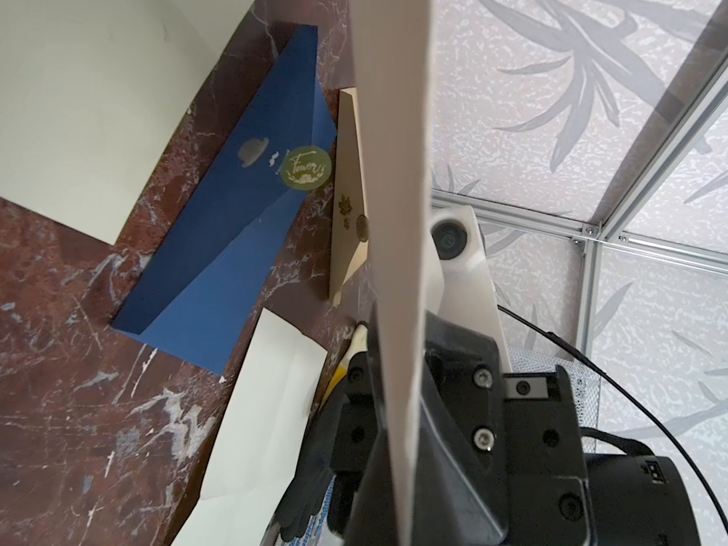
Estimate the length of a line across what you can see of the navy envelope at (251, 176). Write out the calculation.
Real size ≈ 20.5 cm
Opposite edges: (165, 351), (316, 48)
Apparent size = √((316 - 165)² + (351 - 48)²) = 339 px
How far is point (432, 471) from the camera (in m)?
0.078
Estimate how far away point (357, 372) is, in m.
0.189
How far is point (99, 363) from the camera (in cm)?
19.6
